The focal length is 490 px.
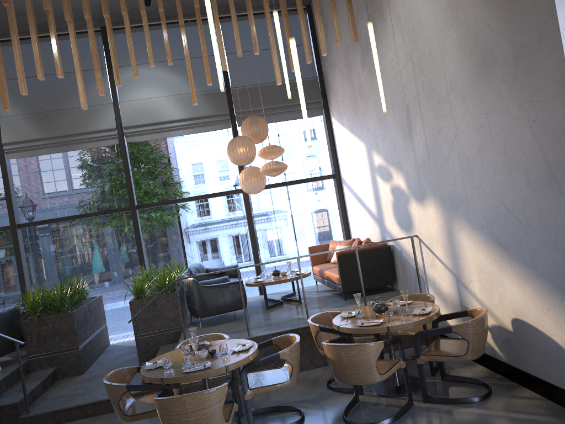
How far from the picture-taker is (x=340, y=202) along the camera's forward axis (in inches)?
373

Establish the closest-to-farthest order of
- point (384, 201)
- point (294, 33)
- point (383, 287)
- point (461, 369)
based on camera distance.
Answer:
1. point (461, 369)
2. point (384, 201)
3. point (383, 287)
4. point (294, 33)

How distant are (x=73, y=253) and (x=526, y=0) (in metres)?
8.06

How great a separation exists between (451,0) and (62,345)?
258 inches

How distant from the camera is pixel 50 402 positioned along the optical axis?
232 inches

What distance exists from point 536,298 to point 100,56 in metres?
8.12

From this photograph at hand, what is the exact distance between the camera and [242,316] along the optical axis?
7.37 m

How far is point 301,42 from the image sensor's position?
9494 mm

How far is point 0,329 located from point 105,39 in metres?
5.31

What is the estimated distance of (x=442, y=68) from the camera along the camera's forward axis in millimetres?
5039

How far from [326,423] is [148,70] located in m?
7.09

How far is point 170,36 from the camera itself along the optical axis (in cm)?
914

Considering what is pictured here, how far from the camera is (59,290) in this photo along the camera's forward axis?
7.21 m

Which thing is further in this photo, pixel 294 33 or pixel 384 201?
pixel 294 33

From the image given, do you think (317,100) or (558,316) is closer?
(558,316)

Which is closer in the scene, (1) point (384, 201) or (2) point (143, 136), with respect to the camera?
(1) point (384, 201)

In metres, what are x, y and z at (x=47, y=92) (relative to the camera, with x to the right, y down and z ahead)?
(-4.23, -2.15, 8.79)

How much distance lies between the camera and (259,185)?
817 centimetres

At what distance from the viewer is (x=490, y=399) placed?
14.3ft

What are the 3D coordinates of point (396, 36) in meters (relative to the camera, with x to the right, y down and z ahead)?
(1.40, -2.14, 5.97)

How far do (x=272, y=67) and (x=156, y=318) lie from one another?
5.15 m

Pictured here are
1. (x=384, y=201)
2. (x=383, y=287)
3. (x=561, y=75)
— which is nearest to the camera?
(x=561, y=75)

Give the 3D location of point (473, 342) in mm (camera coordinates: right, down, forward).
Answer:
(1682, 1143, 4306)
